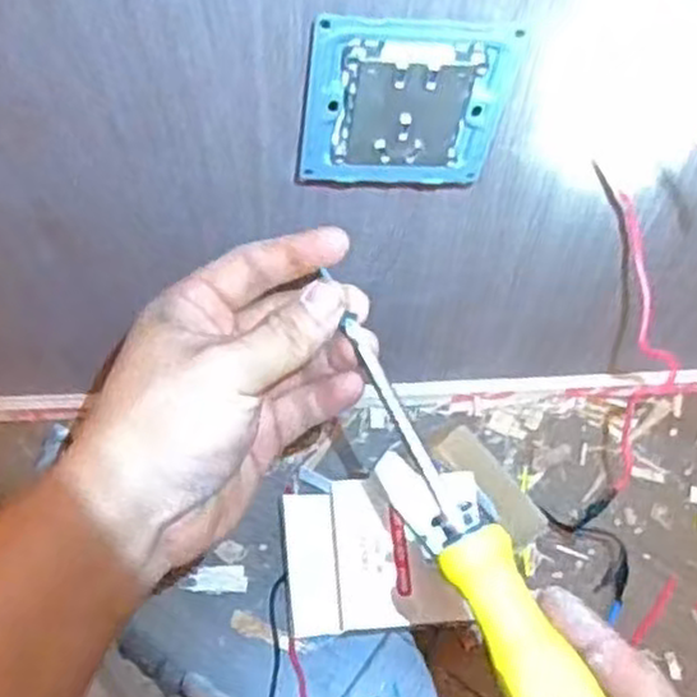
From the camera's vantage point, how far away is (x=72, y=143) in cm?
39.6

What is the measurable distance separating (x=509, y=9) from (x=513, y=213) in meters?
0.140

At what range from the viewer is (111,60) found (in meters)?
0.350

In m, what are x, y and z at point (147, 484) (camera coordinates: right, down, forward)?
(-0.072, 0.049, 0.310)

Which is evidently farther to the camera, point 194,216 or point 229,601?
point 229,601

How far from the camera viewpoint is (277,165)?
40.8 centimetres

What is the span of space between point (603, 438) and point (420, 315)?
19.5 centimetres

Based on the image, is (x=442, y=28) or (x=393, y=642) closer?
(x=442, y=28)

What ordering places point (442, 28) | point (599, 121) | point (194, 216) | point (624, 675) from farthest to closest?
point (194, 216) > point (599, 121) > point (442, 28) > point (624, 675)

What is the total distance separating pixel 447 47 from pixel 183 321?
5.85 inches

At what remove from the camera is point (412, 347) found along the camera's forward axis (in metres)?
0.582

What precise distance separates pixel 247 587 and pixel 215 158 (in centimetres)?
30.8

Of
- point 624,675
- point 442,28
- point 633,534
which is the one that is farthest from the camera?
point 633,534

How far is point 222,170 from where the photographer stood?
41.2 centimetres

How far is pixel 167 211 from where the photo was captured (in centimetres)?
44.2

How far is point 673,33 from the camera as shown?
35.7 cm

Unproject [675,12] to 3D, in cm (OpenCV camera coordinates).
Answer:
(12.9, -13.2, 34.6)

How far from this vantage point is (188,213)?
444mm

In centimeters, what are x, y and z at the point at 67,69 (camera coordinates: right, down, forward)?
(-11.4, -11.3, 35.3)

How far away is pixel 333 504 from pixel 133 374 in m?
0.271

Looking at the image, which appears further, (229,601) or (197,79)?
(229,601)

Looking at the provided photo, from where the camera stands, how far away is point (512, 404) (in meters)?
0.646

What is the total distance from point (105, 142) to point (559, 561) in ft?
1.345
